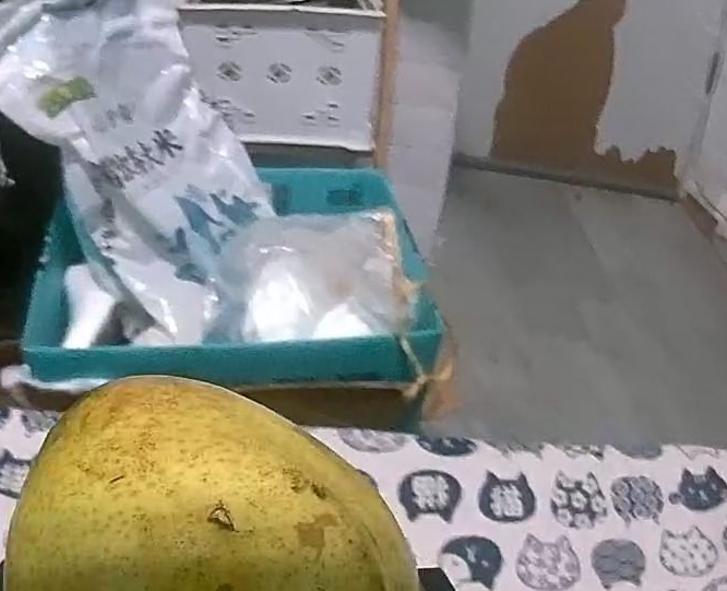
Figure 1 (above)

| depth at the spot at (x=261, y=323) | 55.7 centimetres |
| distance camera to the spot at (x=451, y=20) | 102.8 centimetres |
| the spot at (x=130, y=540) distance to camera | 7.7 centimetres |
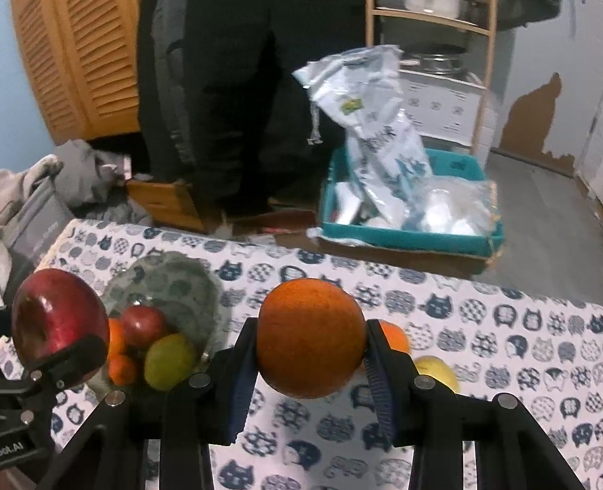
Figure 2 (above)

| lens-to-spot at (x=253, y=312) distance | 35.3 centimetres |
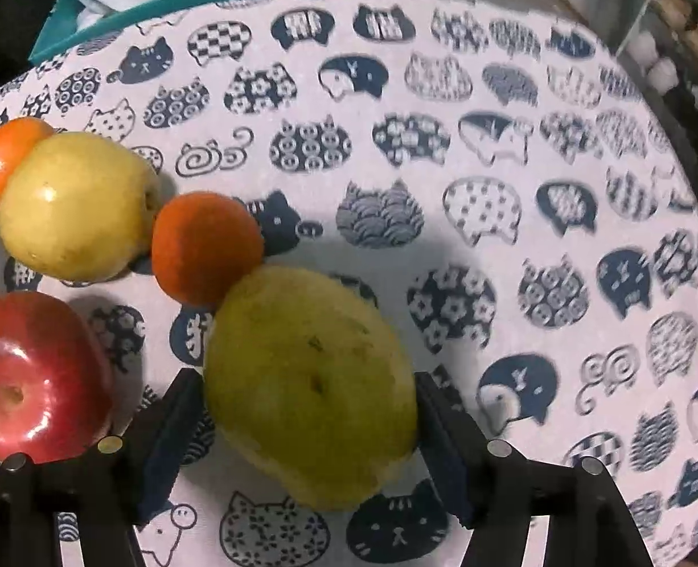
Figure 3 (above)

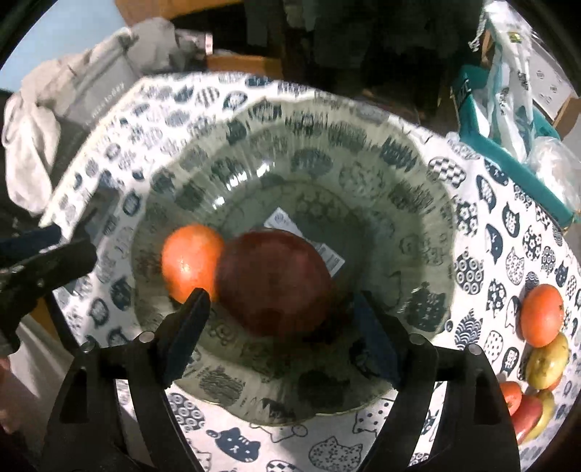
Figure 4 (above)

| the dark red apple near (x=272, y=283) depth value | 11.9 centimetres |
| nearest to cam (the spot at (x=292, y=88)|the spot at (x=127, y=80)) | The spot at (x=292, y=88) |
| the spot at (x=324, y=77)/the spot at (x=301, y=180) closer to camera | The spot at (x=301, y=180) |
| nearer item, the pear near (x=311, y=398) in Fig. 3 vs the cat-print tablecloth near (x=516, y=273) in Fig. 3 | The pear |
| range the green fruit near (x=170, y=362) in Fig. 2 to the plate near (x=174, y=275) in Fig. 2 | 18.5 centimetres |
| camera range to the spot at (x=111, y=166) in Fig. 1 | 52.0 centimetres |
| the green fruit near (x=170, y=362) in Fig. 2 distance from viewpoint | 28.0 centimetres |
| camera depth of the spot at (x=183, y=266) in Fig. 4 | 14.0 centimetres |
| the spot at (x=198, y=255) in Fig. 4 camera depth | 14.4 centimetres |
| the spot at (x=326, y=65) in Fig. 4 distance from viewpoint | 32.2 centimetres |
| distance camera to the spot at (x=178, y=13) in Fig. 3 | 16.7 centimetres |
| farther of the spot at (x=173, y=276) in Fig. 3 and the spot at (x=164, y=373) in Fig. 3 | The spot at (x=164, y=373) in Fig. 3 |
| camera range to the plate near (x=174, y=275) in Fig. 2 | 43.6 centimetres |
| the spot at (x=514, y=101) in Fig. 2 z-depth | 104.9 centimetres |
